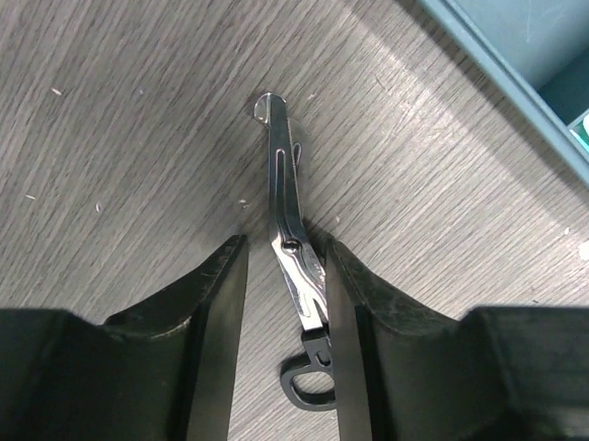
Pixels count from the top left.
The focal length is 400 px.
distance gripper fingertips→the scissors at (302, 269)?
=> about 12 mm
